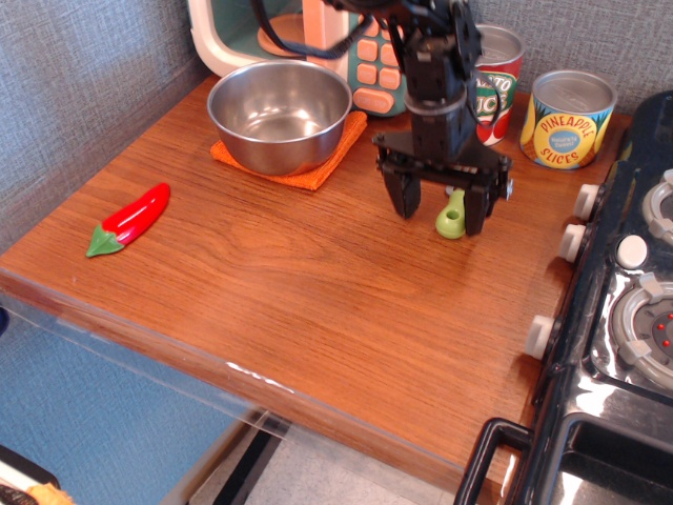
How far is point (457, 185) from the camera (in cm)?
45.1
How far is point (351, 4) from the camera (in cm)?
30.2
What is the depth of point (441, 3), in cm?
33.9
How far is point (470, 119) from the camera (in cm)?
43.8
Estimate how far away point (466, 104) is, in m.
0.42
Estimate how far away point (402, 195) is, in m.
0.47
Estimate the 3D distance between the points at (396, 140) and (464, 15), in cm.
11.3
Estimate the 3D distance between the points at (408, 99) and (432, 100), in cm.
1.7
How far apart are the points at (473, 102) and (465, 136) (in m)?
0.02
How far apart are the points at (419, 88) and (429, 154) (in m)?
0.05
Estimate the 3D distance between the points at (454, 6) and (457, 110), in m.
0.08
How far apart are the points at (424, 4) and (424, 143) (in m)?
0.12
